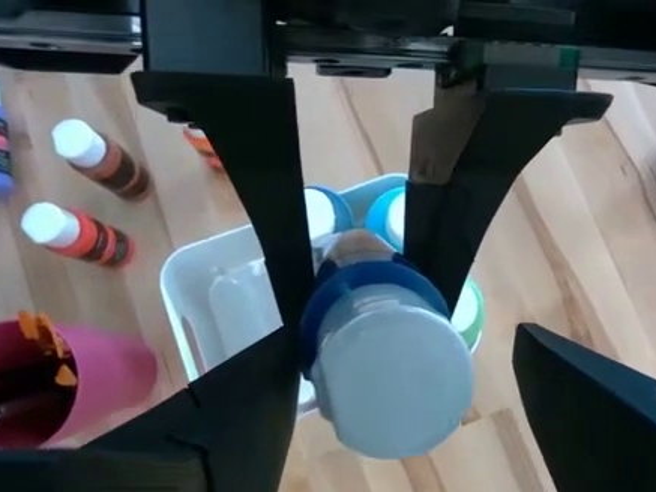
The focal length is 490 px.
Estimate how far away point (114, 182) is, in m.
0.371
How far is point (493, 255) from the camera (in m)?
0.422
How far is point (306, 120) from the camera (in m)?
0.436
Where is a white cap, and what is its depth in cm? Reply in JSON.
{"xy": [80, 143], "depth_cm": 32.4}
